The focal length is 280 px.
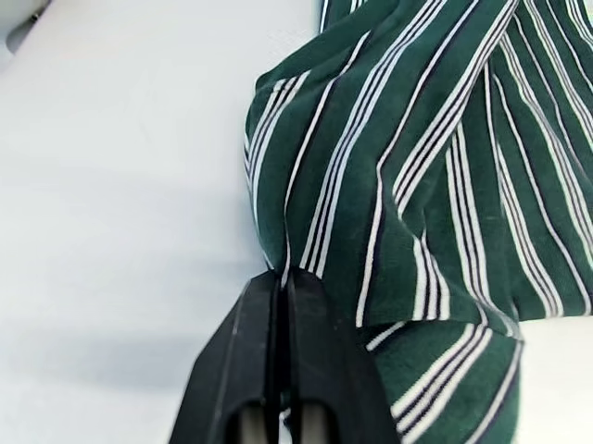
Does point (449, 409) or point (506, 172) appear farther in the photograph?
point (506, 172)

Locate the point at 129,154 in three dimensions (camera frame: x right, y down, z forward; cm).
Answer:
(-7.2, -3.8, 12.2)

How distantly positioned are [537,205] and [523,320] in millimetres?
63

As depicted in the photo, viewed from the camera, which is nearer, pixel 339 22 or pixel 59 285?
pixel 59 285

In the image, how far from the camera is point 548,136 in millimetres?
160

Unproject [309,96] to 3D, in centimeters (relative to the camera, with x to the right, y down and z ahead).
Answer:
(0.6, -6.3, 12.3)

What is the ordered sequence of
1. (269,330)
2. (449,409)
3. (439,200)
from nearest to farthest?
(269,330)
(449,409)
(439,200)

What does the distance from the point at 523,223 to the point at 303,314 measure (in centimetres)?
14.4

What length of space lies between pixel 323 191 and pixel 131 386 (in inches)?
3.90

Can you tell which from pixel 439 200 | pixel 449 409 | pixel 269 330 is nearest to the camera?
pixel 269 330

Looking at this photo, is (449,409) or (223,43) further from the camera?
(223,43)

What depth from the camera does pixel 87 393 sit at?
9.8 cm

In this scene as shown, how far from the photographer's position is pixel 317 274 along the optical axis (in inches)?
3.87

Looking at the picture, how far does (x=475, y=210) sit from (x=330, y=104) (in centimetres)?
8.7

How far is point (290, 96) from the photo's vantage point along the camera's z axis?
0.124m

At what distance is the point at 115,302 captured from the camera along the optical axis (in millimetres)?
105

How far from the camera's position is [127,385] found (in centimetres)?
9.9

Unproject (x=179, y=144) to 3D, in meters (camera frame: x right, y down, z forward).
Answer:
(-0.052, -0.043, 0.127)

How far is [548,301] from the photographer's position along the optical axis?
0.135 metres

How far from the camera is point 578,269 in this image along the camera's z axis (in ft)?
0.457

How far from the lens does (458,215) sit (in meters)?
0.135

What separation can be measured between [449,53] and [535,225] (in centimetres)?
9.9

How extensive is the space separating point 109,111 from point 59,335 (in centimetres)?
9.7
